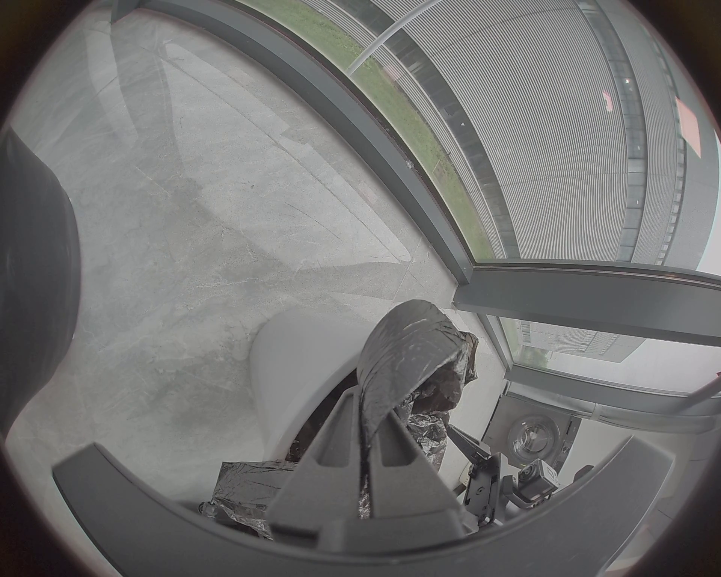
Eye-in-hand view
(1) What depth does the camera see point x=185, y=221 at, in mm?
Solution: approximately 207 millimetres
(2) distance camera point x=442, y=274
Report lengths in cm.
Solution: approximately 56.5 centimetres
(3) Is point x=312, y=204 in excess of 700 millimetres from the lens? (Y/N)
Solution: N
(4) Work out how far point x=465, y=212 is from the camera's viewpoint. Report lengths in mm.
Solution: approximately 464 millimetres
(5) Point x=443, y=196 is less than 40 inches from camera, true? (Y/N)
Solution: Y
